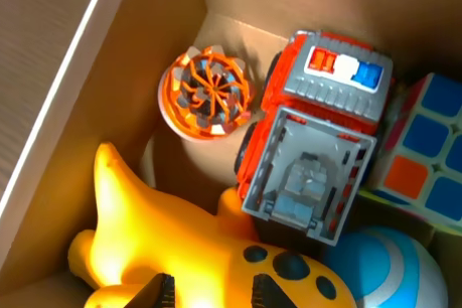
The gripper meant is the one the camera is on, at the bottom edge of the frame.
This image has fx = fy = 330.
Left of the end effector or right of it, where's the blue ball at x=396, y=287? Right
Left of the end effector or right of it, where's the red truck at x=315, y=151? Right
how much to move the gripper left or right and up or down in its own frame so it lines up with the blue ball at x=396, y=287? 7.9 cm to the right, then 2.9 cm down
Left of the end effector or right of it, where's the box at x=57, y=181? Left
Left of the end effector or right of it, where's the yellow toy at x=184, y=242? Left
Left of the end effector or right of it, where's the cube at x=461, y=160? Right
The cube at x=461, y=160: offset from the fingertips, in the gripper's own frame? 10.4 cm to the right, then 2.2 cm up, then 5.5 cm forward
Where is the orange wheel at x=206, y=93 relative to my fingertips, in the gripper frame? 0.3 cm to the left, then 4.0 cm up, then 10.9 cm forward
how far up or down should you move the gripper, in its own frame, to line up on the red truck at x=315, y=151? 2.7 cm up
